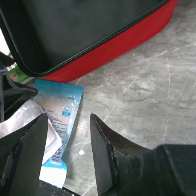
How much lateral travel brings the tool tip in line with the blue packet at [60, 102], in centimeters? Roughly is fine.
2 cm to the left

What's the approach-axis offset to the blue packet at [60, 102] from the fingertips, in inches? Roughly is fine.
4 in

